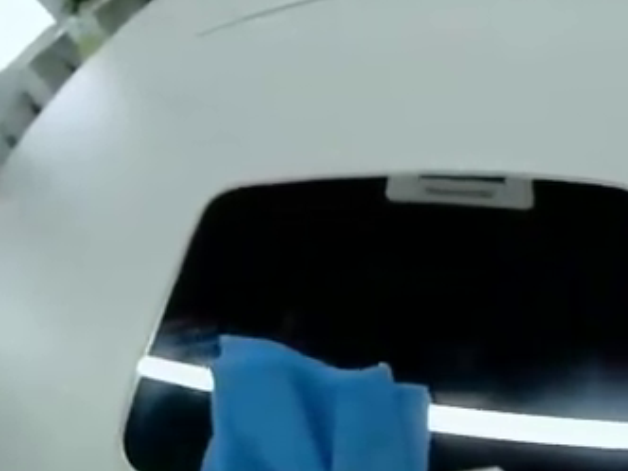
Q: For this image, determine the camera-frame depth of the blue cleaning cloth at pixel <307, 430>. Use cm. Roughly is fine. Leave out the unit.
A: 11
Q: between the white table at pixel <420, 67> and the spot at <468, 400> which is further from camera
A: white table at pixel <420, 67>
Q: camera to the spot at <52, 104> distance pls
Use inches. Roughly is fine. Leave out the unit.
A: 26
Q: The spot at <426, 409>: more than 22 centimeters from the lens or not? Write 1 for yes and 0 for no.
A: 0
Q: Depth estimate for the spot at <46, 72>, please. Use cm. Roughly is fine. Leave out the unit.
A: 352
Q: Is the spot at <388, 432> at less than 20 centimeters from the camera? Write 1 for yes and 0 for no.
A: 1
